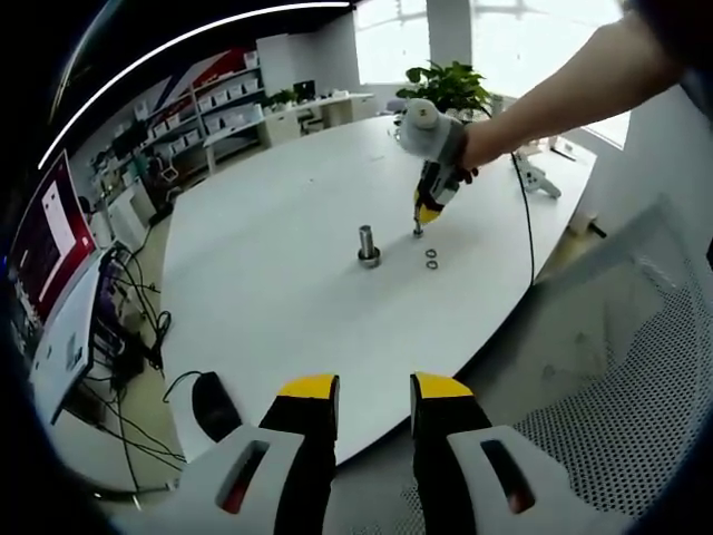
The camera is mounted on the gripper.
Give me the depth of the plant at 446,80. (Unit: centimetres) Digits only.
73.1
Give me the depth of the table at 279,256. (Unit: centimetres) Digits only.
41.9
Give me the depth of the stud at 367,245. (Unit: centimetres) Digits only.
35.4
